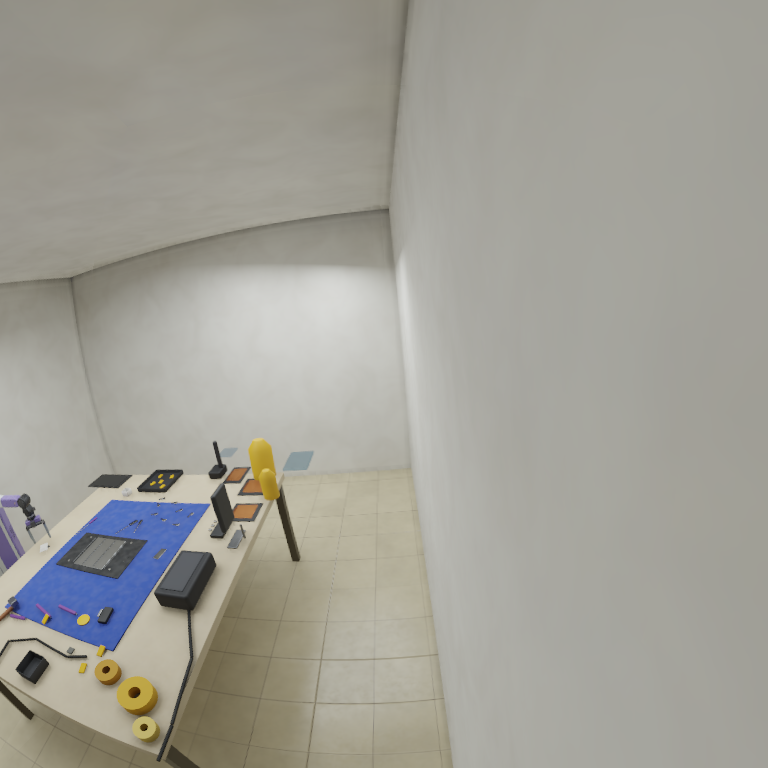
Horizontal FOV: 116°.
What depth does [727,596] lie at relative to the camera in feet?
0.296

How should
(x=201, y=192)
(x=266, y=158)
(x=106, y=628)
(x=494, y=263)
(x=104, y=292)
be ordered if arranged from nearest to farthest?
(x=494, y=263)
(x=106, y=628)
(x=266, y=158)
(x=201, y=192)
(x=104, y=292)

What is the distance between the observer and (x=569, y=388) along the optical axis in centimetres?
25.1

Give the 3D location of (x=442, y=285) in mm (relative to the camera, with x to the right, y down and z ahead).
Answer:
(125, -210, 787)

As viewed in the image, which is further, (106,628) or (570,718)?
(106,628)

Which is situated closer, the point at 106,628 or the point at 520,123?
the point at 520,123

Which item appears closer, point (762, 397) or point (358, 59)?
point (762, 397)

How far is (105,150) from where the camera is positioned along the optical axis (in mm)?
986

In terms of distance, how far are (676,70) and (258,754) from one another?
2.235 meters

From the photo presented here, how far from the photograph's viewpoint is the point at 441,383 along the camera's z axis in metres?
0.969

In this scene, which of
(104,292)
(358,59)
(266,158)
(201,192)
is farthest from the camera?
(104,292)

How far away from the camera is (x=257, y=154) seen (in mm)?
1498

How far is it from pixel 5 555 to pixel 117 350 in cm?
255.7

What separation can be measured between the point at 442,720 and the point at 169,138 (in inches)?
109.45

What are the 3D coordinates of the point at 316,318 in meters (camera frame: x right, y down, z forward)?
(-0.637, -0.618, 3.521)

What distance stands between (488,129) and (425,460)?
1.585 m

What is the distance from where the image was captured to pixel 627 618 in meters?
0.162

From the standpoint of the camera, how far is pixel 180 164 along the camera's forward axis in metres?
1.380

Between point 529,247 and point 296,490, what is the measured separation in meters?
3.703

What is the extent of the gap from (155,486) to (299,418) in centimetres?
170.4

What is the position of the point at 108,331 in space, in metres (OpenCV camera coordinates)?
(-3.133, -0.597, 3.516)

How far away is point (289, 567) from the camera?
253.2 cm

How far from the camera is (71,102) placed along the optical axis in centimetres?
60.7
